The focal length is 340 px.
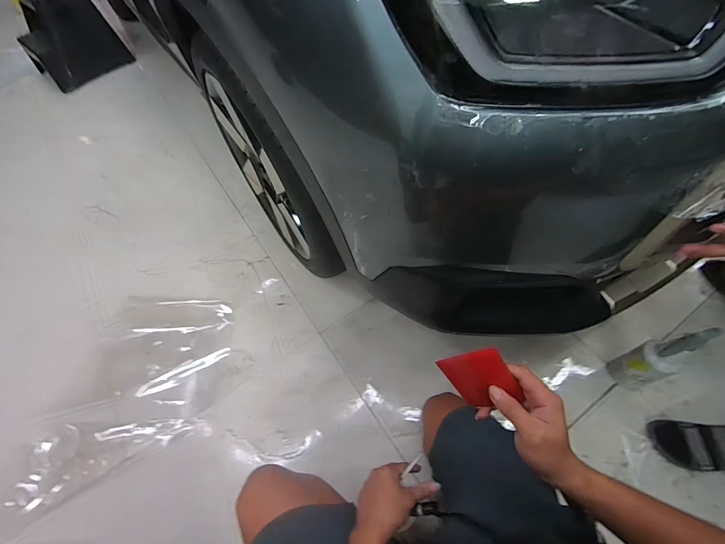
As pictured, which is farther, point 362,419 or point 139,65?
point 139,65

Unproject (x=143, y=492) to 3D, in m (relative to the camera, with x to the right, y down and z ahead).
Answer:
(-0.565, 0.570, 0.878)

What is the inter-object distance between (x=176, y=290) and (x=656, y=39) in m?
1.329

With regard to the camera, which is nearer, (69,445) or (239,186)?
(69,445)

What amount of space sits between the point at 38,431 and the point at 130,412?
31.0cm

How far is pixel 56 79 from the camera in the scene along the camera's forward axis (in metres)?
1.872

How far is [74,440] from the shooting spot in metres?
0.953

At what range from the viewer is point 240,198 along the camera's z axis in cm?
138.5

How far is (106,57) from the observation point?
1916mm

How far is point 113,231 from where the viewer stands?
4.399 feet

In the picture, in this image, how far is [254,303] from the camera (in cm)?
113.6

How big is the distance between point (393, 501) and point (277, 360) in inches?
22.54

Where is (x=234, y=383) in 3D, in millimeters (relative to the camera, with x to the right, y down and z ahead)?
(-368, 321, 981)

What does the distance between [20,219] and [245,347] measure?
1059 millimetres

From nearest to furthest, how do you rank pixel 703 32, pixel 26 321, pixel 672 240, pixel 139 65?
pixel 703 32, pixel 672 240, pixel 26 321, pixel 139 65

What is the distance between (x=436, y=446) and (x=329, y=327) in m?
0.485

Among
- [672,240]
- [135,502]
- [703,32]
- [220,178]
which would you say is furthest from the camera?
[220,178]

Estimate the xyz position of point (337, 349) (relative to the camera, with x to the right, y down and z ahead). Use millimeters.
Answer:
(-74, 232, 1021)

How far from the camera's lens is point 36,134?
1.714 meters

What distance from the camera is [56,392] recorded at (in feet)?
3.530

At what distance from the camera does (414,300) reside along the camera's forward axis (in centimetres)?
67.0

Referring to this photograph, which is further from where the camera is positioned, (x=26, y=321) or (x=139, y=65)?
(x=139, y=65)

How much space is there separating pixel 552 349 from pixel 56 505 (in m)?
1.358
